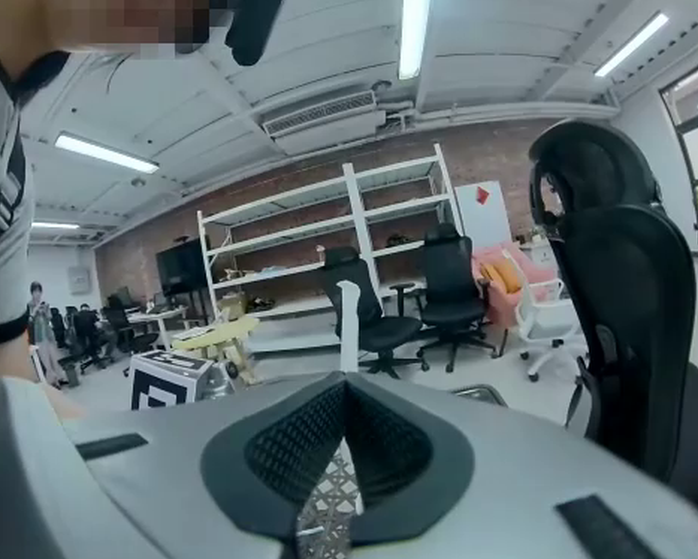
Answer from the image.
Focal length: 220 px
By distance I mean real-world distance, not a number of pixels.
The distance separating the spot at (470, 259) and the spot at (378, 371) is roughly 3.7 feet.
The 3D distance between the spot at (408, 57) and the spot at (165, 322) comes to 14.9 feet.
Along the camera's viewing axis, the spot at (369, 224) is 7.7 feet out.
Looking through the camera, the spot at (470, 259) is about 5.5 feet away.
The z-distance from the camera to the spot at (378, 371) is 5.6 feet.
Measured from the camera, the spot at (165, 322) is 10.2 feet away.
